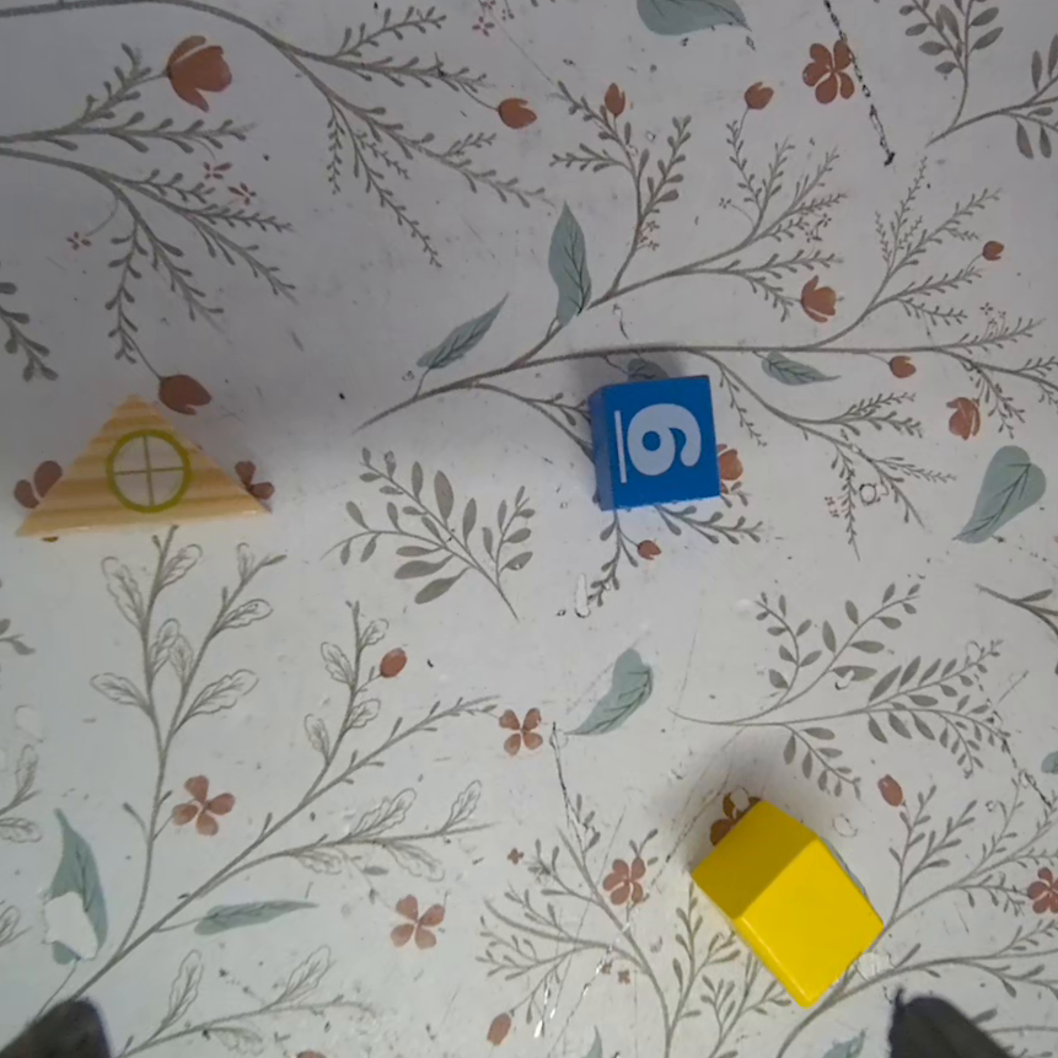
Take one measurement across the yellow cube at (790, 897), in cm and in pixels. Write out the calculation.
Physical size ≈ 3.0 cm
Opposite edges: (743, 939), (836, 859)
Size in pixels = √((836 - 743)² + (939 - 859)²) = 123 px
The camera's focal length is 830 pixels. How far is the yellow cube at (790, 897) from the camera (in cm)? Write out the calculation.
Depth = focal length · physical size / size in pixels = 830 · 3.0 / 123 = 20.2 cm
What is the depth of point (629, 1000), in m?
0.232
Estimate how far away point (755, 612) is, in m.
0.236
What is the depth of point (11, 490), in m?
0.202
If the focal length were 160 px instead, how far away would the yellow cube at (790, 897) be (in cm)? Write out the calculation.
Depth = focal length · physical size / size in pixels = 160 · 3.0 / 123 = 3.9 cm
